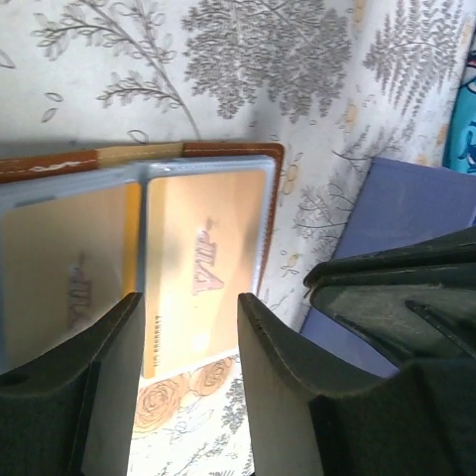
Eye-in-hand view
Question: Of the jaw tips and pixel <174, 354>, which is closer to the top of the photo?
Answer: the jaw tips

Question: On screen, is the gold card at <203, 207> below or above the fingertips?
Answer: above

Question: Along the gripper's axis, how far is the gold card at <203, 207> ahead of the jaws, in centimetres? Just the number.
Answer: 3.0

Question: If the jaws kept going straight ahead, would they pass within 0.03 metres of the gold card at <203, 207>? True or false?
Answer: true

